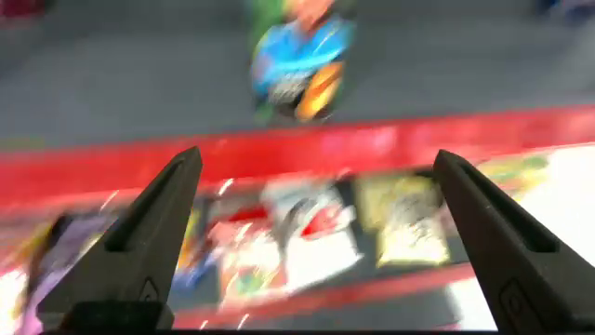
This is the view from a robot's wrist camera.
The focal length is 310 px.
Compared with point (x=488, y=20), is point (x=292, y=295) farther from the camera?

Yes

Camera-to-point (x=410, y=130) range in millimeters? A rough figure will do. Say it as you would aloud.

Two hundred twenty-seven millimetres

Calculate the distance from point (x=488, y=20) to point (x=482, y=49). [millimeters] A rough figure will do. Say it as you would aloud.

Seventy-four millimetres

